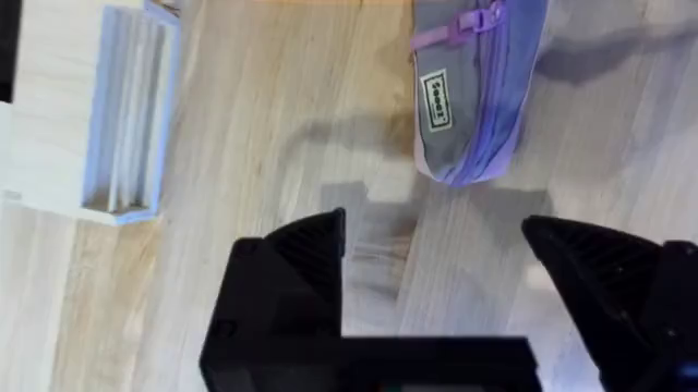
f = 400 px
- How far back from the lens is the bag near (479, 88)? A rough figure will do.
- around 24 cm
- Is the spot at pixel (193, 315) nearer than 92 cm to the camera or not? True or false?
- true
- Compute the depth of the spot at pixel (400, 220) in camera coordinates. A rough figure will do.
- around 34 cm
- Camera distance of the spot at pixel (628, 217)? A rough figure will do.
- around 31 cm
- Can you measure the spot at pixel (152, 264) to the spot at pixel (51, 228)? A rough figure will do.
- around 12 cm
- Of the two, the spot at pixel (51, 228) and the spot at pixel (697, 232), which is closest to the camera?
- the spot at pixel (697, 232)
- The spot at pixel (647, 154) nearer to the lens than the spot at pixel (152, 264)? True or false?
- true
